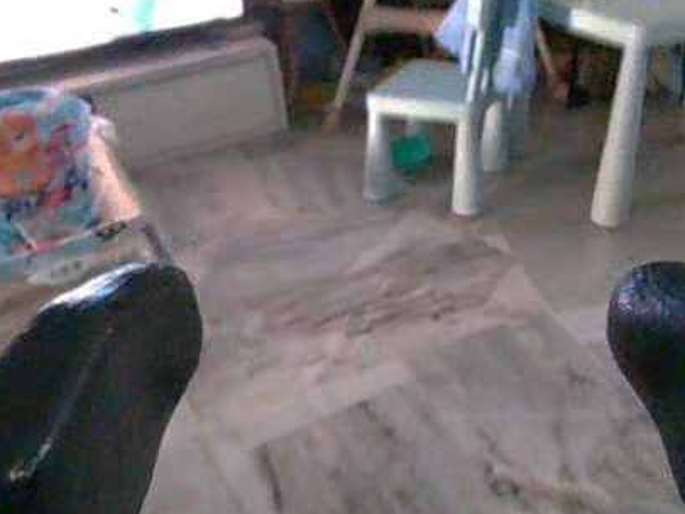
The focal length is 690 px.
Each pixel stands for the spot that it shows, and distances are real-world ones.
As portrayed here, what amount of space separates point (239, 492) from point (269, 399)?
19.3 centimetres

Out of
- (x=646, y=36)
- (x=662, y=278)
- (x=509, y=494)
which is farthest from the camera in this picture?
(x=646, y=36)

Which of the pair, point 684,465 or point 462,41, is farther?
point 462,41

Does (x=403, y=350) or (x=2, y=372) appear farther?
(x=403, y=350)

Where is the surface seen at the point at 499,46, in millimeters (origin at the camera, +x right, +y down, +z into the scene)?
(346, -462, 1498)

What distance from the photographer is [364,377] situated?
1.207 m

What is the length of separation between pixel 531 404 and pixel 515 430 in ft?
0.209

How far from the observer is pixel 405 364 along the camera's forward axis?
122.6cm

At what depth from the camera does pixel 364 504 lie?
3.237 feet

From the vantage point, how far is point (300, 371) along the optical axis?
1241 millimetres

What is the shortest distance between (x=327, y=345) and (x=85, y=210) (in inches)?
24.91

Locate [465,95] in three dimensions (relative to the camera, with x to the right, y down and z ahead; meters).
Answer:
(0.285, -0.371, 1.574)

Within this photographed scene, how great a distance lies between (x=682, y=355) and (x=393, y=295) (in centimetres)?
131.9

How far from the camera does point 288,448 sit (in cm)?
109.0

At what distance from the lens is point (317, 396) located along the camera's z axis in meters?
1.182

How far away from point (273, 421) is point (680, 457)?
109.3cm

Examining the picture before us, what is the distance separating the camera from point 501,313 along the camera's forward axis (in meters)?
1.319

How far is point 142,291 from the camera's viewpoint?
0.087 m

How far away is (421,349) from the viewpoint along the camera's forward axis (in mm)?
1256

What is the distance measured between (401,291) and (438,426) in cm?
37.5

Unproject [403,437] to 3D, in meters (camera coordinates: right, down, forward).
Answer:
(0.097, 0.285, 1.085)

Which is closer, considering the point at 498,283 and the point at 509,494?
the point at 509,494

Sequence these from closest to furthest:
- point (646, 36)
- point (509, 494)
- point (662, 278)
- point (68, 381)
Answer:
point (68, 381) → point (662, 278) → point (509, 494) → point (646, 36)
